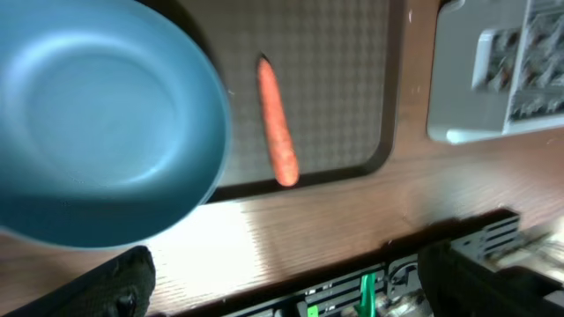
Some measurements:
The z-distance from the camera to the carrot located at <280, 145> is 29.3 centimetres.
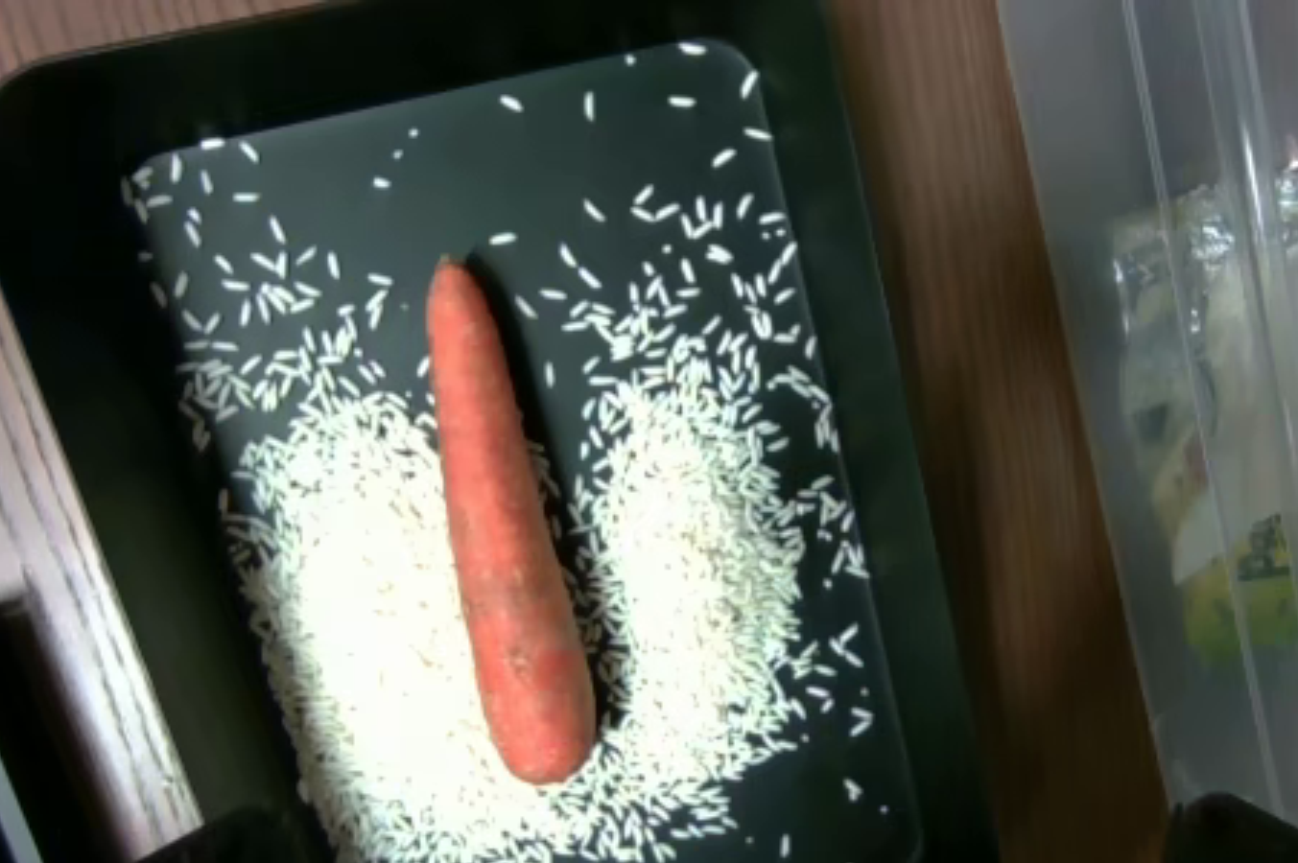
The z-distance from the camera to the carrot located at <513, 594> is 23.9 centimetres.
